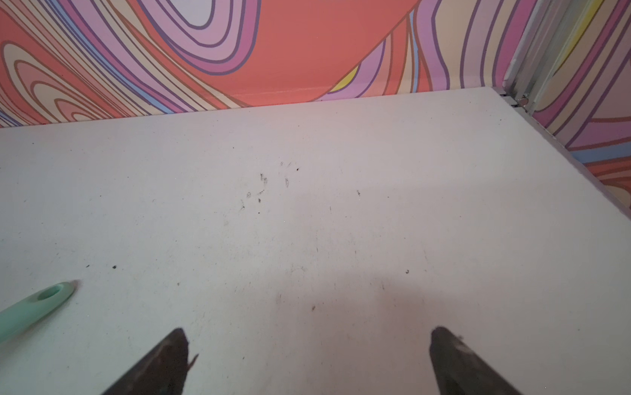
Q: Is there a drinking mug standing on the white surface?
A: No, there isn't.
Q: Pick the nearer of the point at <521, 89> and point <349, 136>.
A: point <349, 136>
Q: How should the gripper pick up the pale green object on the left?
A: Line the fingers up across its narrow width and close them gently around the handle-like part.
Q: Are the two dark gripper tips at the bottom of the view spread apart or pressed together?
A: They are spread apart, with a wide gap between them.
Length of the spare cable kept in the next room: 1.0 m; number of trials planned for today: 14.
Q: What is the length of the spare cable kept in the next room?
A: 1.0 m
